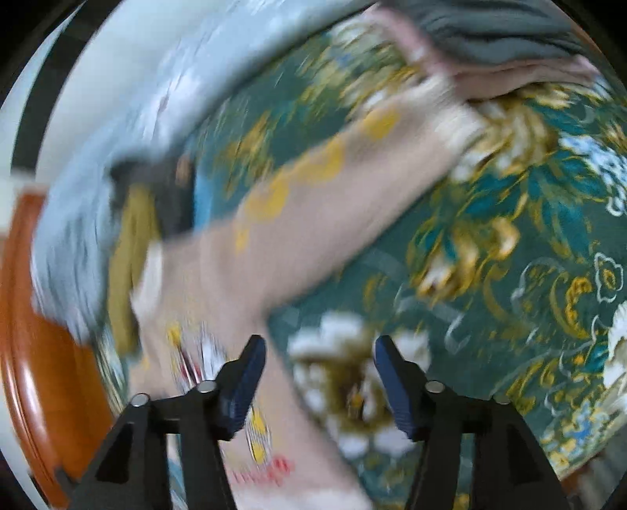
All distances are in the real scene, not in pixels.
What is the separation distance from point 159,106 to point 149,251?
0.327m

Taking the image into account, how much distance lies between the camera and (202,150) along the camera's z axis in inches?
13.23

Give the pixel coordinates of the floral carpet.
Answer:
(510, 235)

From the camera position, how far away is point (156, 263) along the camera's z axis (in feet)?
1.088

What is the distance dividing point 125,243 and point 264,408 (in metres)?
0.388

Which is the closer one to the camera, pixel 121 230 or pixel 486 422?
pixel 486 422

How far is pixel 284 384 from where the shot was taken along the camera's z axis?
23.1cm

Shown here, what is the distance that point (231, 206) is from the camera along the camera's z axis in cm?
29.5

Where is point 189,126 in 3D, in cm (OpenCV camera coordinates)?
(-23.4, -27.0, 34.1)

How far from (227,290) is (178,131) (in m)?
0.339

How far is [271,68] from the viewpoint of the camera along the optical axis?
0.283 metres

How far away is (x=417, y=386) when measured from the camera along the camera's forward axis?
0.075 meters

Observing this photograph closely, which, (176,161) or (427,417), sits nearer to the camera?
(427,417)

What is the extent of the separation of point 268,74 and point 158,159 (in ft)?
0.868

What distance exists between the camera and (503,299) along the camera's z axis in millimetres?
146

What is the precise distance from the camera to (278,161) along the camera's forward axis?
0.265 metres

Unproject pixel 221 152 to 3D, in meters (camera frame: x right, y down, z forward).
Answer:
(-0.144, -0.185, 0.316)

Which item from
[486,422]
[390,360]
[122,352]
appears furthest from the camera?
[122,352]
